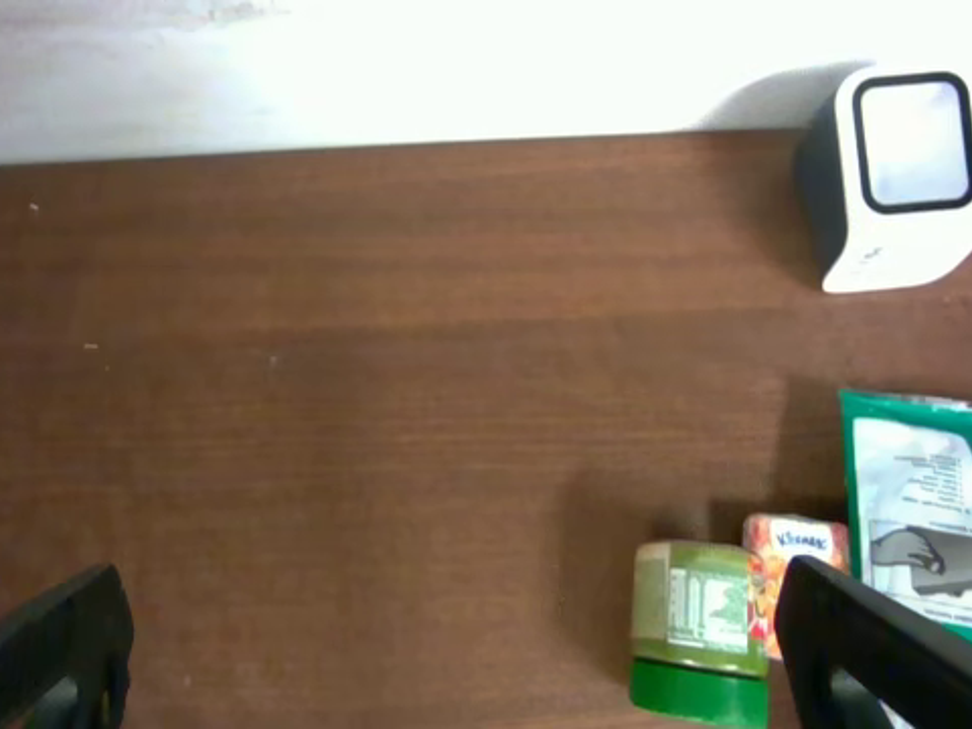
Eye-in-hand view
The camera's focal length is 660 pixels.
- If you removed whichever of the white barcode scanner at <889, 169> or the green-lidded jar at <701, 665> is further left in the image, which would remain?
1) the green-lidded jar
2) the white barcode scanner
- 2
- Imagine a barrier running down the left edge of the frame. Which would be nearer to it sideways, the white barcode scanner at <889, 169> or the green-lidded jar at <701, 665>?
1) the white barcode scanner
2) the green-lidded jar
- 2
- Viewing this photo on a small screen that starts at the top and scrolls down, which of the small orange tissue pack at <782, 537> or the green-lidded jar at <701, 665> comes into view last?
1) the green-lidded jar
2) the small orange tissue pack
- 1
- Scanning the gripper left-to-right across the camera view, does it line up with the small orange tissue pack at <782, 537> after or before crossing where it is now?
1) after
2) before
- 1
